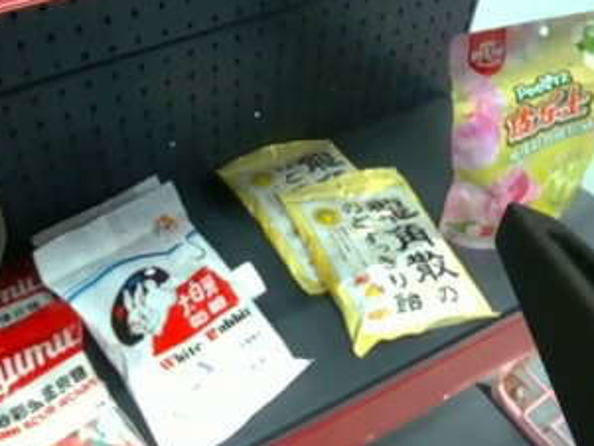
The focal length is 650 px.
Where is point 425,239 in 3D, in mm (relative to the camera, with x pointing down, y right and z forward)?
(16, 112, 605)

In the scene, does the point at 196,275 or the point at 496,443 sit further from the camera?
the point at 496,443

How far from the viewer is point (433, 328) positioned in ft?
1.830

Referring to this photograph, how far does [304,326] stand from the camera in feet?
1.803

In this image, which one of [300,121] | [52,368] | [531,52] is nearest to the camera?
[52,368]

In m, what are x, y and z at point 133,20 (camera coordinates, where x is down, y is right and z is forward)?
(-0.166, -0.136, 0.524)

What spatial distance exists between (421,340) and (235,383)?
0.163 meters

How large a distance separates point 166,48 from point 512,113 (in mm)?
294

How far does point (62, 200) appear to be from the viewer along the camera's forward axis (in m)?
0.583

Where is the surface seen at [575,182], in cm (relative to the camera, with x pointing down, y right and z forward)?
(-3.6, 24.7, 62.6)

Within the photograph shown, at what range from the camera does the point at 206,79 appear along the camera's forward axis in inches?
23.59

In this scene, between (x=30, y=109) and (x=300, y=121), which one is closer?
(x=30, y=109)

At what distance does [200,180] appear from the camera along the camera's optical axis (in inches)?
25.93

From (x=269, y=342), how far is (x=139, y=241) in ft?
0.459

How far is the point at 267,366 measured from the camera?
0.503m

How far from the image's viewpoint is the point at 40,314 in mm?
484

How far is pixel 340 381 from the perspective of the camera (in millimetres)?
519

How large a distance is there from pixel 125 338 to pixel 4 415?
0.102 metres

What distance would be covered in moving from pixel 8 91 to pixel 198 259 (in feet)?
0.672

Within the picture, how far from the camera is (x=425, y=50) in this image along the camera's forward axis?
746 millimetres

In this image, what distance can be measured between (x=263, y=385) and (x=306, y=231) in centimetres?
15.7

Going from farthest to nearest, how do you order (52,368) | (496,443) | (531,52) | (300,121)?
(496,443) > (300,121) > (531,52) > (52,368)

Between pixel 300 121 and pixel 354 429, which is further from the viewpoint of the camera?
pixel 300 121
